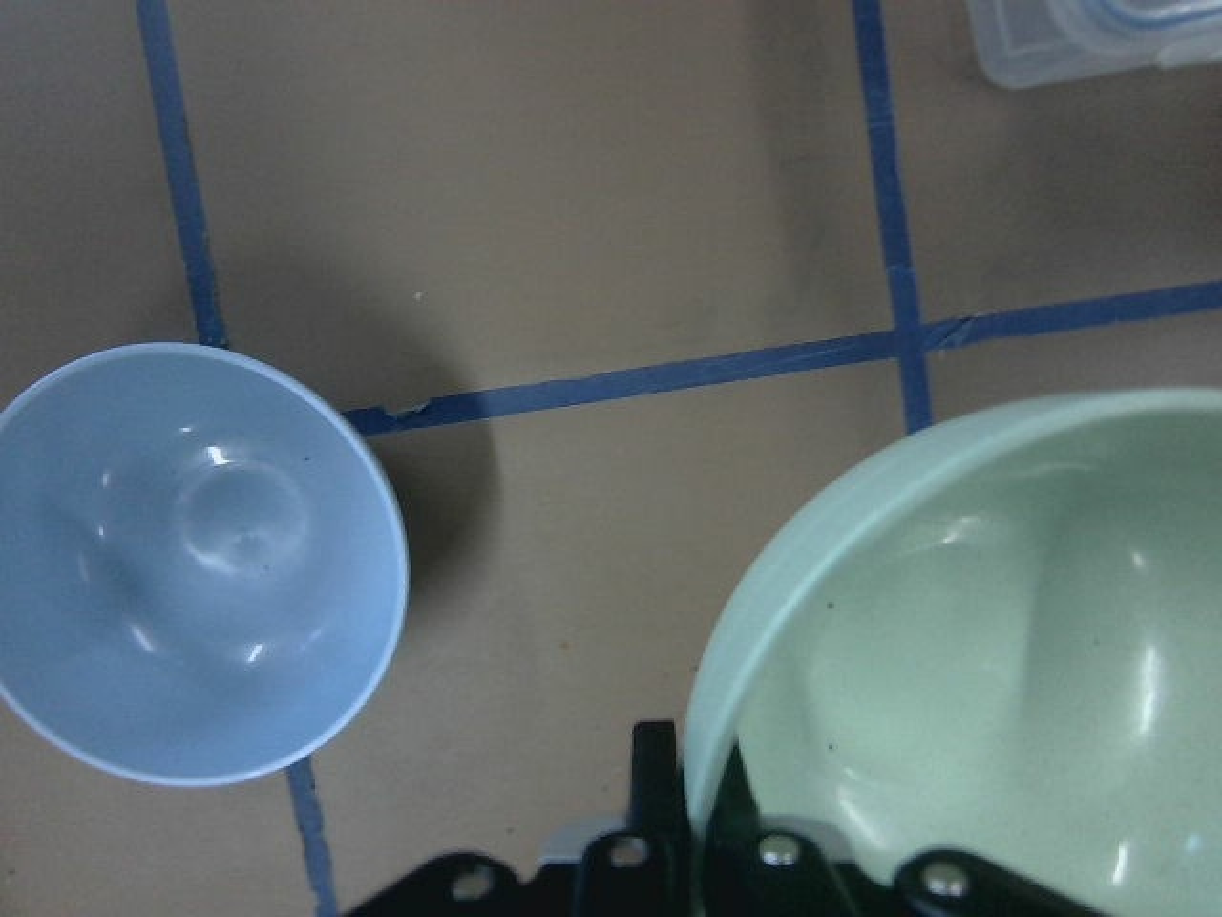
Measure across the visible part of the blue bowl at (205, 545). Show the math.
Actual size: about 13.7 cm
Edges: (204, 348), (204, 784)
Size in pixels = 784 - 348 = 436 px
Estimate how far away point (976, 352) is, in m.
0.325
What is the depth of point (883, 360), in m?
0.324
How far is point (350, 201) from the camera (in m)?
0.310
